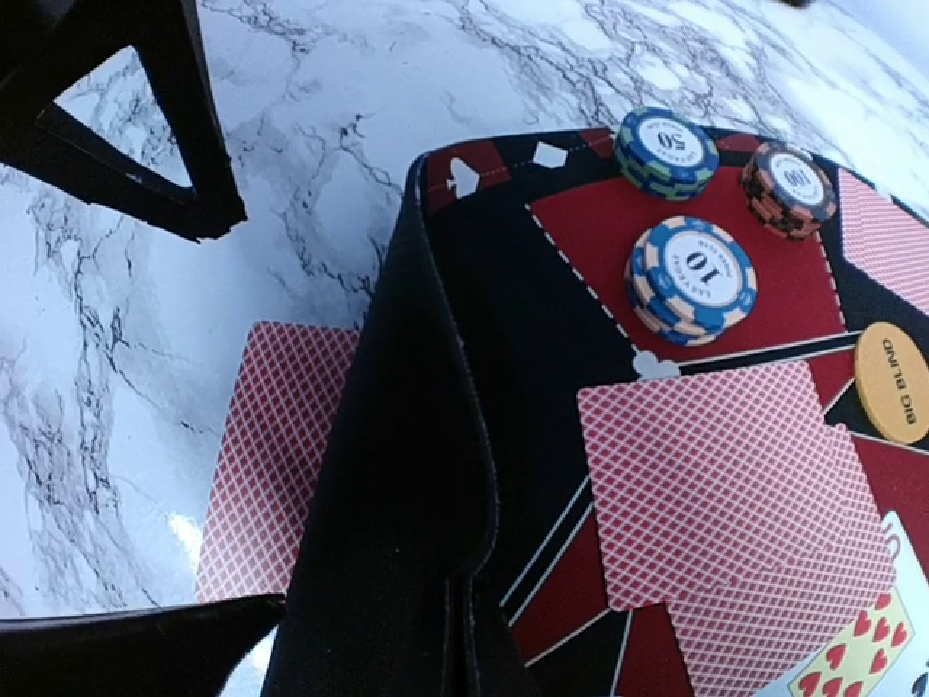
Before grasping the red-backed card seen at [295, 366], does the gripper need to go left?
[A] No [B] Yes

B

From the hand camera, give the red-backed card seen at [295, 366]'s vertical offset from the gripper centerline. In cm, please.

up: 1.9 centimeters

The red-backed card seen at [295, 366] is how far from the camera?
[A] 6.6 centimeters [B] 14.3 centimeters

B

